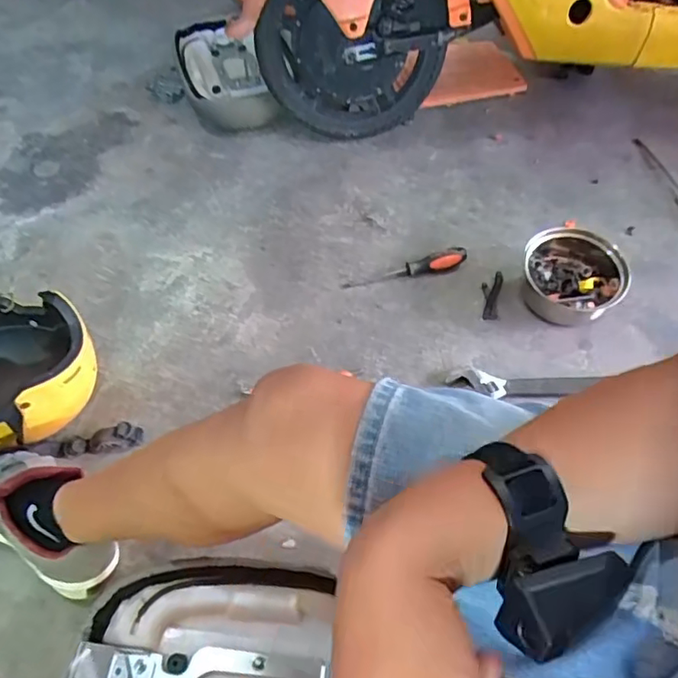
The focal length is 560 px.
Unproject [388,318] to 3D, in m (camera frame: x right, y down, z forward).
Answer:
(0.086, -0.035, 0.974)

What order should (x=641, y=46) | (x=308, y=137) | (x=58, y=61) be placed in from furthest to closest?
(x=58, y=61)
(x=308, y=137)
(x=641, y=46)

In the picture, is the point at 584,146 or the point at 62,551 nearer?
the point at 62,551

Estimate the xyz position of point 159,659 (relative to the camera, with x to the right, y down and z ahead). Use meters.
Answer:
(-0.190, 0.339, 0.593)

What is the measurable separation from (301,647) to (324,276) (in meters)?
0.610

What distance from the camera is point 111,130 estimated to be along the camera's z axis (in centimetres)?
127.0

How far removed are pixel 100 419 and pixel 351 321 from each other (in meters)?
0.432

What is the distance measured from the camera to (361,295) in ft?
3.265

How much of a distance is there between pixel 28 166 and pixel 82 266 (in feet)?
1.190

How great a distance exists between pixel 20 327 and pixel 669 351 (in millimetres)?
1000

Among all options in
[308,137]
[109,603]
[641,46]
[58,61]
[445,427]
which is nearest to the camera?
[445,427]

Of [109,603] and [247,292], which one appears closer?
[109,603]

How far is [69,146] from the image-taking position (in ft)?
4.110

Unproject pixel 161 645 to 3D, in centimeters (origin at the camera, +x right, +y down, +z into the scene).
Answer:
(-19.0, 32.9, 60.1)

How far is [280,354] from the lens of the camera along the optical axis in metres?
0.924

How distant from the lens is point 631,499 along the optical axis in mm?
293

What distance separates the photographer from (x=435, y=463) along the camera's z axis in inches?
14.73

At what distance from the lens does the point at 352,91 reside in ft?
3.825

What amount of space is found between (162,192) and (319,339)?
509 mm

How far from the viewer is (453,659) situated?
22.9 centimetres

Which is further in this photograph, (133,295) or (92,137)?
(92,137)

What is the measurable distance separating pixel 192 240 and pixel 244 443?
2.393 ft

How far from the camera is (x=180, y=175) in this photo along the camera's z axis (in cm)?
120.2
